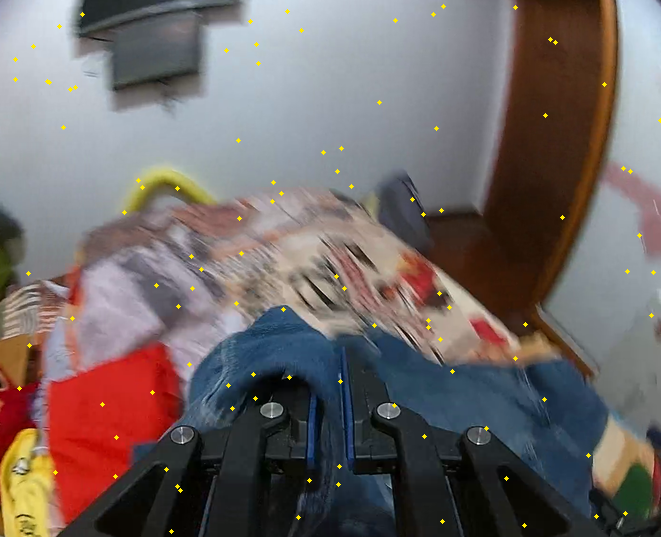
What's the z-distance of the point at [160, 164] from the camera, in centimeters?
104.2 cm

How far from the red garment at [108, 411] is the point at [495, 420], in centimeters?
48.0 cm

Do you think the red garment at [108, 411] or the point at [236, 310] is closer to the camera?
the red garment at [108, 411]

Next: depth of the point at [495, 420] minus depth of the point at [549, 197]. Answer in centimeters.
-114.2 cm

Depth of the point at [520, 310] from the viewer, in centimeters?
123.7 cm

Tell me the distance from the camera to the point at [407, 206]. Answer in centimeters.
148.0 cm

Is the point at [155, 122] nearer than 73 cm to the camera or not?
no

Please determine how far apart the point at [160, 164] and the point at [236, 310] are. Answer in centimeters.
96.4 cm

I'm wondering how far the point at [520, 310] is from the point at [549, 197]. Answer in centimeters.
81.2 cm

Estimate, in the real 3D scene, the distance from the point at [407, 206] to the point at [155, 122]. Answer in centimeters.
127.7 cm

